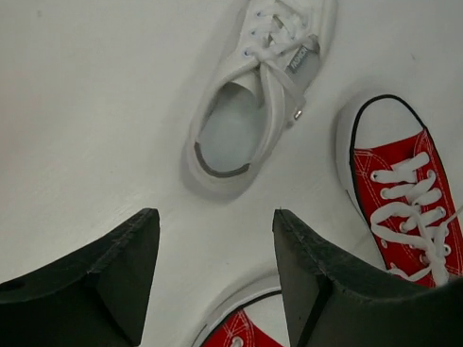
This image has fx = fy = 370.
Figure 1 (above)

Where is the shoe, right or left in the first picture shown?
right
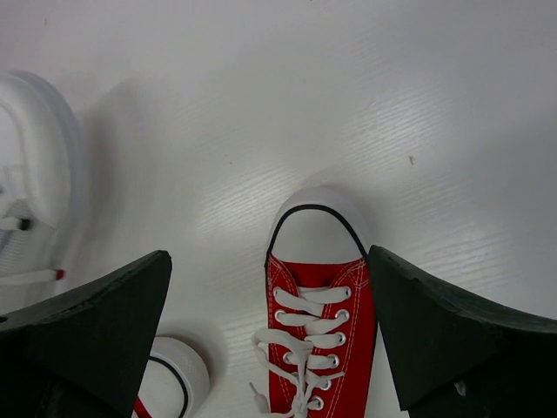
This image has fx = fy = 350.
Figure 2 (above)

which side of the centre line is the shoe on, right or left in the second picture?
left
